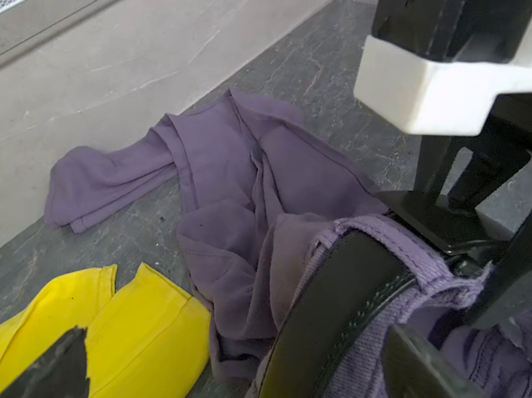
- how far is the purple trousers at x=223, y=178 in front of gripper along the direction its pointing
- 389 mm
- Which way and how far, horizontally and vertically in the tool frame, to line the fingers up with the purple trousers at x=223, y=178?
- 19 mm to the left / 183 mm down
